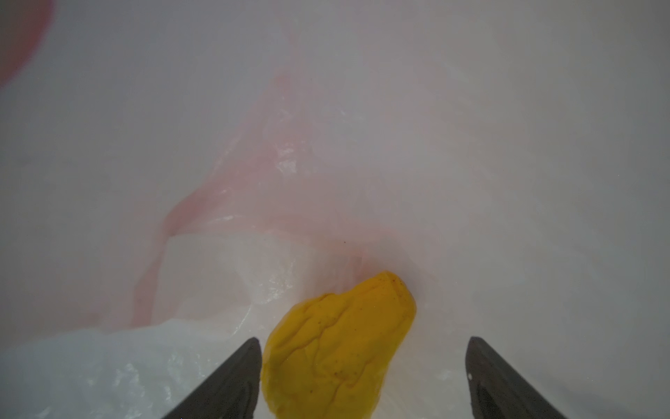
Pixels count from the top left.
9 cm — is pixel x=474, y=281 closer than that to the camera?
No.
What is the true 3D distance from pixel x=146, y=85 to pixel x=100, y=357? No need to be exact.
20 cm.
Estimate depth: pixel x=571, y=50. No need to be exact.
15 cm.
Distance, pixel x=159, y=269 to pixel x=196, y=265? No need to be exact.
3 cm.
farther from camera: pixel x=100, y=357 or pixel x=290, y=365?
Pixel x=100, y=357.
From the viewpoint of this shot, is pixel x=146, y=85 under 30 cm away?
Yes.
